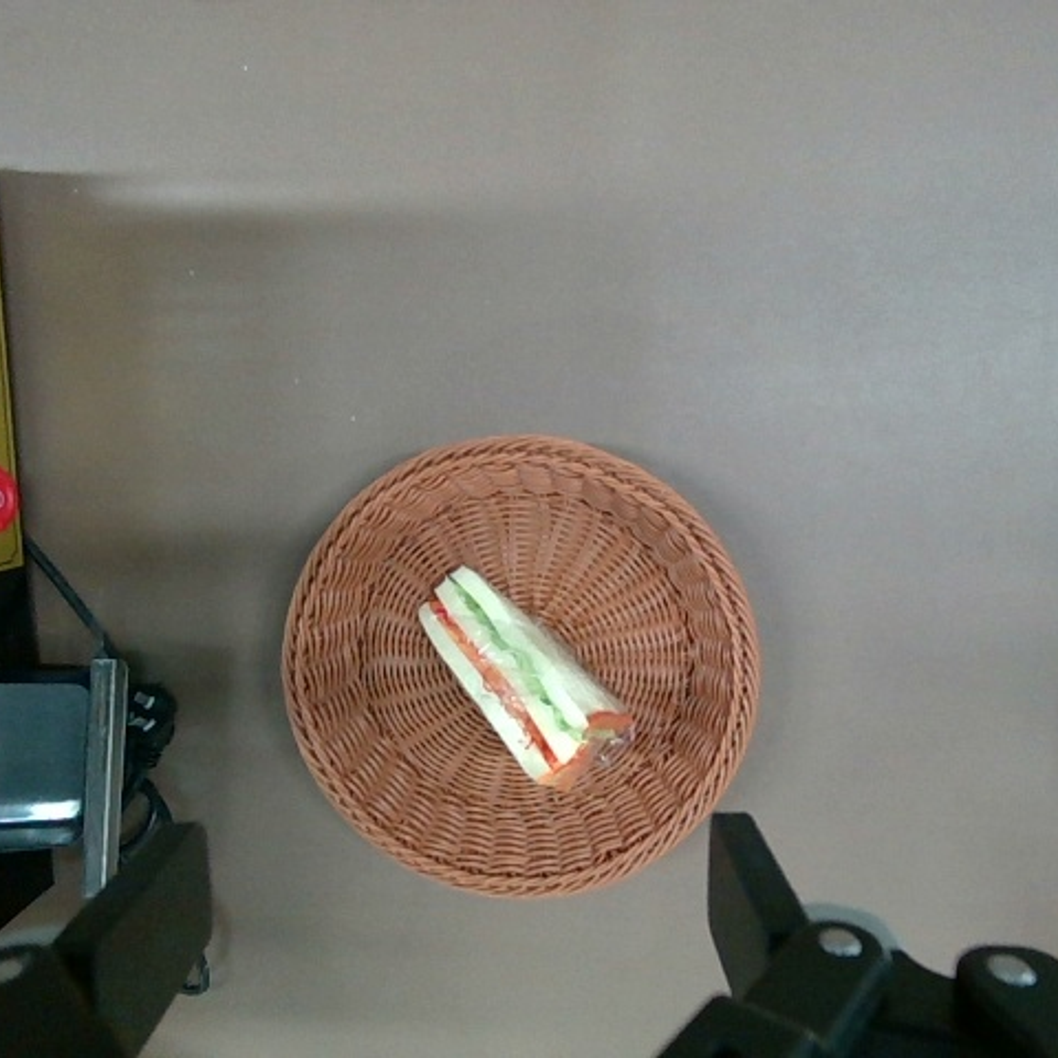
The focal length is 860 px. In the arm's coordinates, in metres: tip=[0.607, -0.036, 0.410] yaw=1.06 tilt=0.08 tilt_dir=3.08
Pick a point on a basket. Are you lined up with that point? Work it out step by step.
Basket: at (371, 728)
Where the gripper would land: (575, 561)
Gap right in the picture ≈ -0.136 m
Gap up in the picture ≈ -0.111 m
Picture right, in the arm's axes = (cos(yaw), sin(yaw)) = (cos(1.06), sin(1.06)) = (0.489, 0.872)
Picture up, in the arm's axes = (-sin(yaw), cos(yaw)) = (-0.872, 0.489)
Move = gap right × picture right + gap up × picture up = -0.136 × (0.489, 0.872) + (-0.111) × (-0.872, 0.489) = (0.030, -0.173) m
New position = tip + move = (0.607, -0.036) + (0.030, -0.173) = (0.637, -0.209) m
Distance to move = √(0.030² + (-0.173)²) = 0.176 m
Lined up (within 0.02 m)? 0.176 ≥ 0.02, so no
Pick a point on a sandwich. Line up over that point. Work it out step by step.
Sandwich: at (525, 677)
Where the gripper would land: (575, 561)
Gap right in the picture ≈ -0.026 m
Gap up in the picture ≈ -0.057 m
Picture right, in the arm's axes = (cos(yaw), sin(yaw)) = (cos(1.06), sin(1.06)) = (0.489, 0.872)
Picture up, in the arm's axes = (-sin(yaw), cos(yaw)) = (-0.872, 0.489)
Move = gap right × picture right + gap up × picture up = -0.026 × (0.489, 0.872) + (-0.057) × (-0.872, 0.489) = (0.037, -0.051) m
New position = tip + move = (0.607, -0.036) + (0.037, -0.051) = (0.644, -0.087) m
Distance to move = √(0.037² + (-0.051)²) = 0.063 m
Already lined up (within 0.02 m)? 0.063 ≥ 0.02, so no
